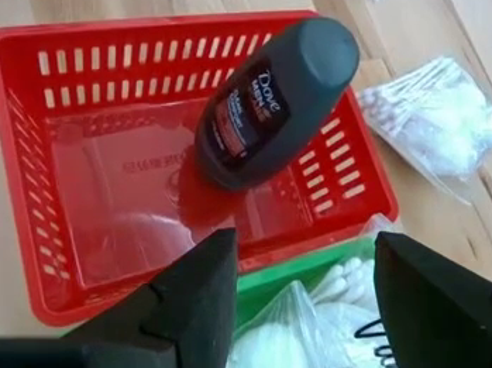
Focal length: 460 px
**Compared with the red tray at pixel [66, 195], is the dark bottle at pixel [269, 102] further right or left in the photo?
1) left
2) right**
2

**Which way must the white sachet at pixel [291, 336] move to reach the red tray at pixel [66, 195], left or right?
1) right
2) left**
2

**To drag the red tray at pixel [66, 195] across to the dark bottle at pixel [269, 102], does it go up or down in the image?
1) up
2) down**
1

